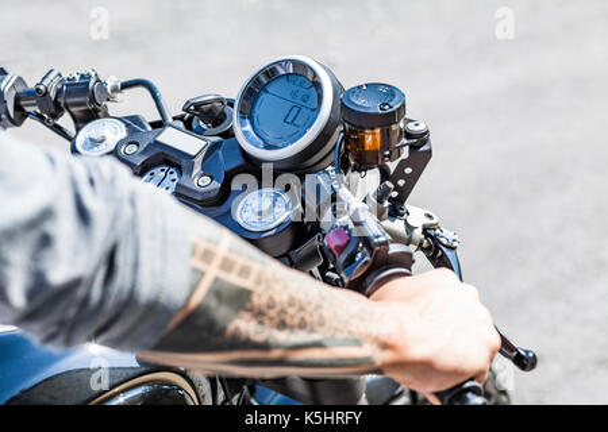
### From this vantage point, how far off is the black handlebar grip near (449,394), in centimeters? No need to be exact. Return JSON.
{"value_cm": 73}

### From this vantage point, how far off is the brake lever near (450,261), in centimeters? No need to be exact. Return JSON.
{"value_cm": 87}

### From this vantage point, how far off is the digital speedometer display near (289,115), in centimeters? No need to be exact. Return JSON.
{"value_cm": 92}

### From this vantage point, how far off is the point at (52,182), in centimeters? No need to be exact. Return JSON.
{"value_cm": 57}

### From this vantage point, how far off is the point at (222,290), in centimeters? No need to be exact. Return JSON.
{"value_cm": 62}

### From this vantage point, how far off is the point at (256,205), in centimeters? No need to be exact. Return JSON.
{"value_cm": 89}

